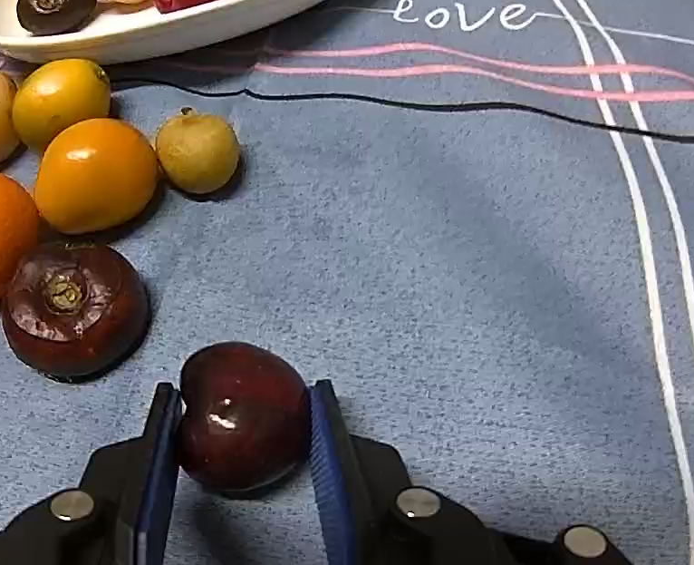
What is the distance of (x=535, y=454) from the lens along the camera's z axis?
123 millimetres

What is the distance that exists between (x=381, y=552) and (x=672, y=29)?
26.5cm

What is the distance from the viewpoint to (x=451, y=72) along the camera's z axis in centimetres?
20.8

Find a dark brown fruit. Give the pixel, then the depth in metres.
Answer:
(76, 310), 0.136 metres

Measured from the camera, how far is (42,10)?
23.0cm

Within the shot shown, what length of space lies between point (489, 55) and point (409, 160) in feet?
0.237

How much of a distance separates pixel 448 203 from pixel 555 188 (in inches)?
1.44

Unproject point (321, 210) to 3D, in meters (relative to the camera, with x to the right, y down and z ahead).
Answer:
(-0.008, -0.022, 0.171)

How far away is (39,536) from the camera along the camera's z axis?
6.3 centimetres

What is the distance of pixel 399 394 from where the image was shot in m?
0.135

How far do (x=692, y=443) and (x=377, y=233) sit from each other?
0.109 meters

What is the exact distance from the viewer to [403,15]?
0.778ft

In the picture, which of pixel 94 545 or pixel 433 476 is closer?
pixel 94 545

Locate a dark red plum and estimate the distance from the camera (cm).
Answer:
(244, 416), 10.9 cm

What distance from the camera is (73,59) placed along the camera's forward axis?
18.6 centimetres

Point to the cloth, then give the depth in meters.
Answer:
(618, 210), 0.162 meters

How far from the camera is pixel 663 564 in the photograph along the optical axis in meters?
0.102

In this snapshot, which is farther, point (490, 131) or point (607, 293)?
point (490, 131)

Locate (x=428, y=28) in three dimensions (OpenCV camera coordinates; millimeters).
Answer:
(39, -111, 228)

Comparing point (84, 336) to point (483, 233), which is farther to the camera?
point (483, 233)
